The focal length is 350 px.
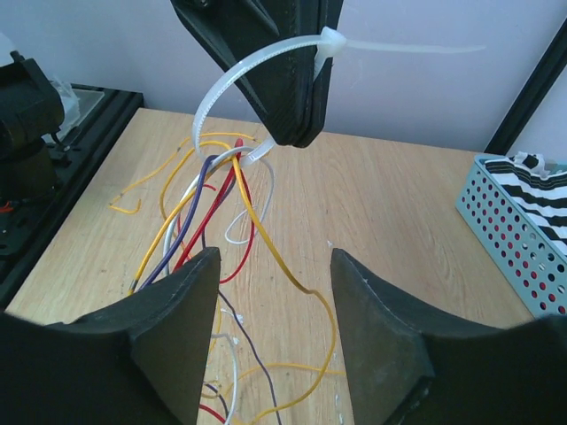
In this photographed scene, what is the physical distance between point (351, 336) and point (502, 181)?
44.2 cm

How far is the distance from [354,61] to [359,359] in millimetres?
622

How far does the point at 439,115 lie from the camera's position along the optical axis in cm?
69.7

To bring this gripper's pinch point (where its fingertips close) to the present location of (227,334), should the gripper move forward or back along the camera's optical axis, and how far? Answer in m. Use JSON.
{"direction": "forward", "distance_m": 0.174}

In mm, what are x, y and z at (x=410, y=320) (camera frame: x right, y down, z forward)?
(27, 23, 74)

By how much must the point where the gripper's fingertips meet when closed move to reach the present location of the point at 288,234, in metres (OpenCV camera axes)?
(0.010, 0.007, 0.287)

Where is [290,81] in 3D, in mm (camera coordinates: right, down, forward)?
(2, -45, 117)

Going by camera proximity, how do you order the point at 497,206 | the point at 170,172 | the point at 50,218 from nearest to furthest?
1. the point at 50,218
2. the point at 497,206
3. the point at 170,172

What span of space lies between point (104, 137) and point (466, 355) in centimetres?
58.6

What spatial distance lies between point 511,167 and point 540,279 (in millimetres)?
170

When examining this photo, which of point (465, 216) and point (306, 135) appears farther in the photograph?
point (465, 216)

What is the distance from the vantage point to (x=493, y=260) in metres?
0.455

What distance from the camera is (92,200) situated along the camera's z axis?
42.7 cm

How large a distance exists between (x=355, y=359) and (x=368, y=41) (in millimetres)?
618

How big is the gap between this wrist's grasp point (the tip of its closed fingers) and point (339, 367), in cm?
21.5

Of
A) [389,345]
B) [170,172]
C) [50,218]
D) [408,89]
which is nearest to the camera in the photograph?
[389,345]

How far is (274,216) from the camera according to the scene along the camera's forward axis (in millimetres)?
457

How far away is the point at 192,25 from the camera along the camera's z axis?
13.6 centimetres

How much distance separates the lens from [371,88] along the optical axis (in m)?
0.659

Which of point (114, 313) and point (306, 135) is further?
point (306, 135)

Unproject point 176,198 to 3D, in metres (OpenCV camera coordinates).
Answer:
(-0.141, -0.021, 0.453)

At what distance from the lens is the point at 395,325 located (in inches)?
2.81

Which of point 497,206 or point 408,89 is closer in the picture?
point 497,206

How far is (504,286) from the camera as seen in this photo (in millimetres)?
424

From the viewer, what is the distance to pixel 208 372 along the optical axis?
296 millimetres

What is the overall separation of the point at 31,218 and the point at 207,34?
350mm

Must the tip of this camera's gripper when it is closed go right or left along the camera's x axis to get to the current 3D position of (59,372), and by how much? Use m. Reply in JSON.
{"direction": "left", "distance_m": 0.025}
